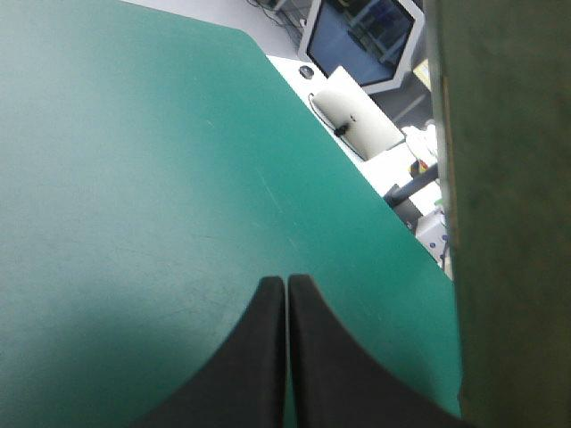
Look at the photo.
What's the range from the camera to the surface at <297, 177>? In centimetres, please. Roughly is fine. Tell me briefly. The depth of the surface at <297, 177> is 62 centimeters.
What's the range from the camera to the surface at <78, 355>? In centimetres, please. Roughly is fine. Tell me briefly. The depth of the surface at <78, 355> is 27 centimeters.
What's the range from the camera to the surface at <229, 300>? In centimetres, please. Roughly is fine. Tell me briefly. The depth of the surface at <229, 300> is 38 centimeters.
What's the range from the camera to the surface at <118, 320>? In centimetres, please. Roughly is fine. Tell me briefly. The depth of the surface at <118, 320> is 30 centimeters.
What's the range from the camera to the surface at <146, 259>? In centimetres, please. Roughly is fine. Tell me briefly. The depth of the surface at <146, 259> is 35 centimeters.
